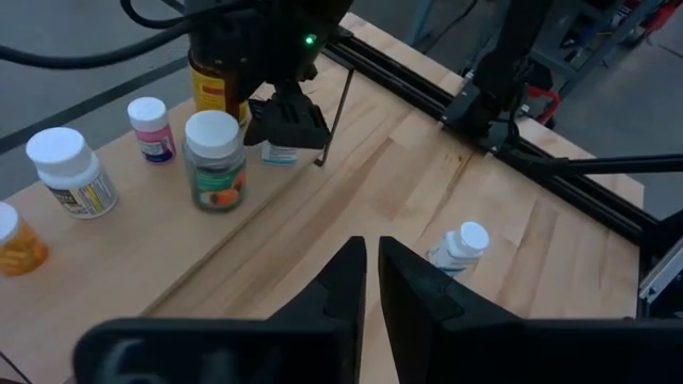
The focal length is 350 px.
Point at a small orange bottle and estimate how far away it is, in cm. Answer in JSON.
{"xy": [22, 246], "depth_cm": 30.8}
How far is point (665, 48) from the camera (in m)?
3.676
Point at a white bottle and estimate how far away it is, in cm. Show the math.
Position in the image: (72, 174)
Endpoints: (43, 131), (102, 215)
Size in the image = √((102 − 43)² + (215 − 131)²) = 103 px
Real size ≈ 10.1 cm
Distance from the camera = focal length × real size ÷ size in the image = 350 × 10.1 ÷ 103 = 34.3 cm
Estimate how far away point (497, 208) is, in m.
0.594
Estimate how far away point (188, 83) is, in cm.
171.6
